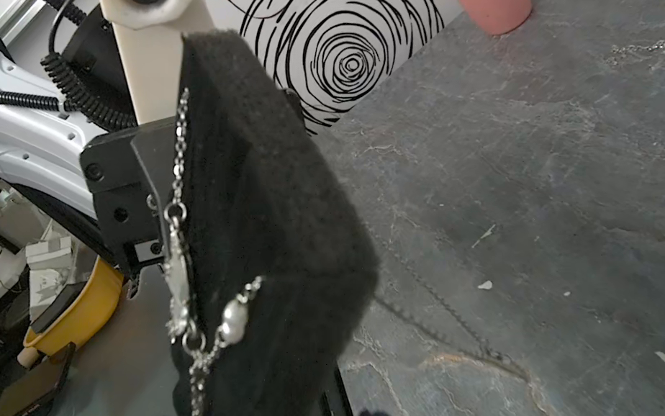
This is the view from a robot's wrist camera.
Where along the depth axis is point (594, 340), counting from the camera? I need it in centimetres. Digits only. 32.3
Calculate the distance from point (331, 365) to point (102, 262). I need it in centimetres. Digits only. 77.6
Depth estimate for point (391, 173), please. I need it in centimetres. Digits only. 54.6
Looking at this photo, what's the depth of point (102, 262)? I need it in centimetres. Digits only. 75.4
Say the depth of point (425, 252). I need it in centimetres. Digits only. 44.6
